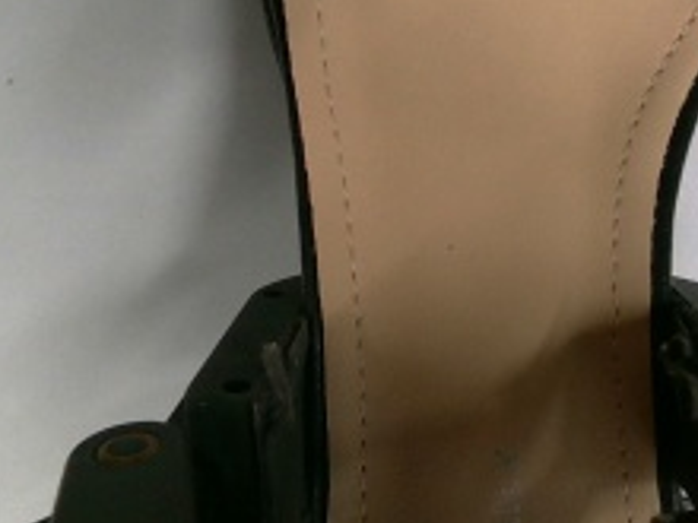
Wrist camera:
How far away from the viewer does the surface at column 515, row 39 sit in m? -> 0.080m.
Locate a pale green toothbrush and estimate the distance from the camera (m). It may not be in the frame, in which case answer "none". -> none
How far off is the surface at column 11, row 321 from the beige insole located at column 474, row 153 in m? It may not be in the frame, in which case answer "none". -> 0.088m.
